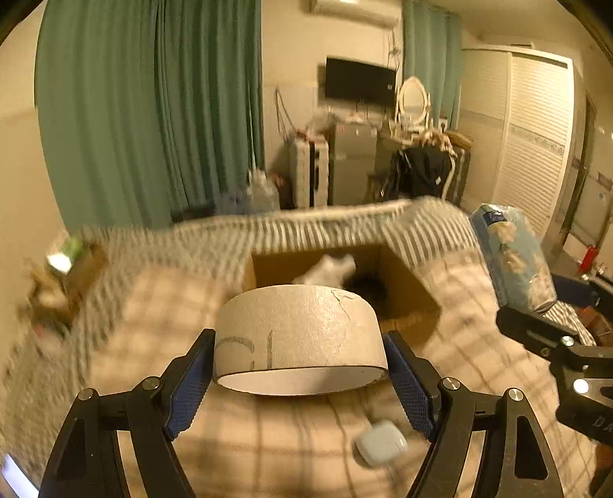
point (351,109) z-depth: 83.2 inches.
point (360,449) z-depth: 7.8 inches.
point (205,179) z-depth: 86.5 inches.
